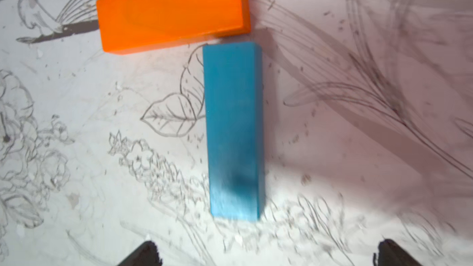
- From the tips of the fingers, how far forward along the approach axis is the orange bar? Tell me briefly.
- Estimated 6.9 cm.
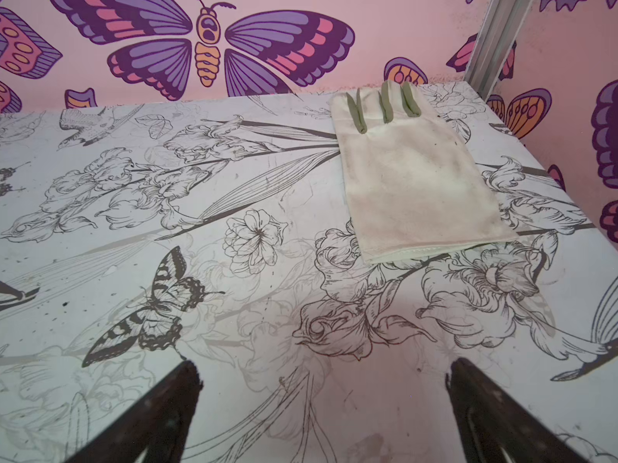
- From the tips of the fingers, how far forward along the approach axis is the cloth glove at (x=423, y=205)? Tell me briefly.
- Estimated 15.9 cm.
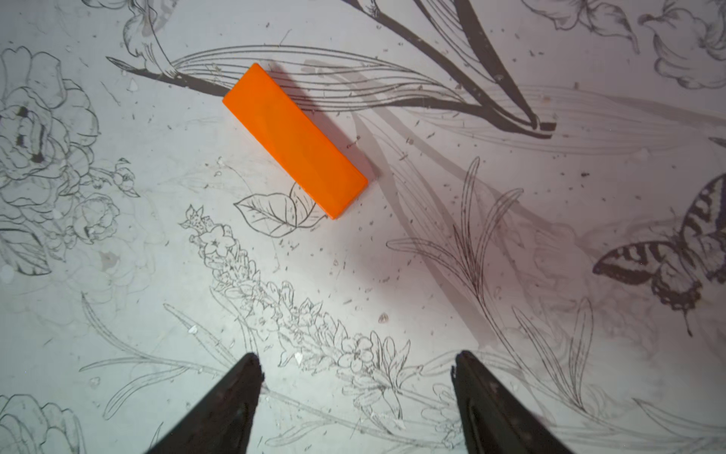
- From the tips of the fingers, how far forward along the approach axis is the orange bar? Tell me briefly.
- Estimated 8.2 cm.
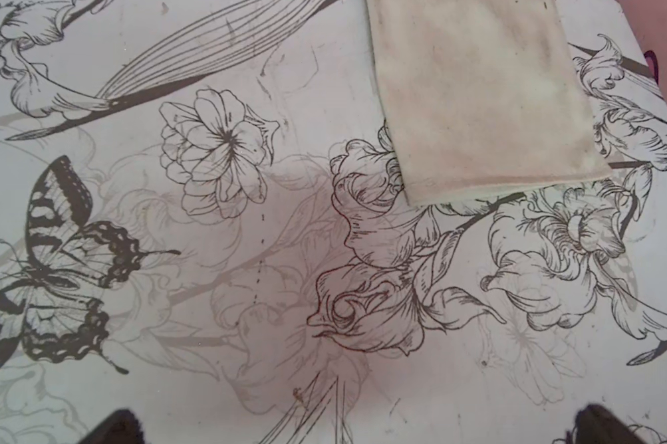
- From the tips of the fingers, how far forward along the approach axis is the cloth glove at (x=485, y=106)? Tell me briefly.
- Estimated 19.0 cm.
